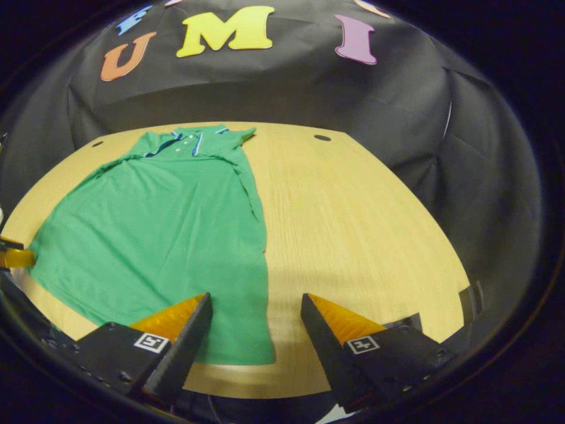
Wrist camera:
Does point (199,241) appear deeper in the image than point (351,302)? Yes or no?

yes

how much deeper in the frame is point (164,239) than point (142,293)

0.059 meters

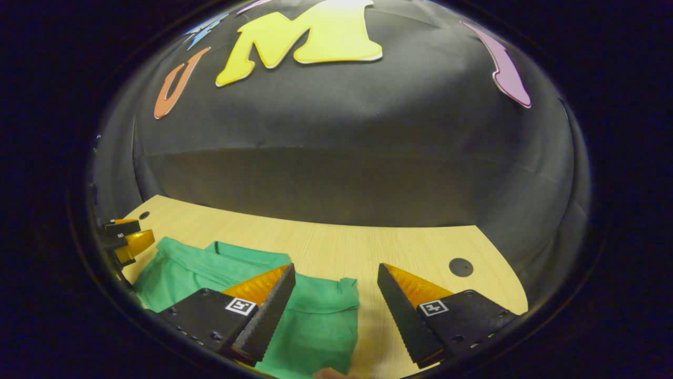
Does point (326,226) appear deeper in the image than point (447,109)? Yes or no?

yes

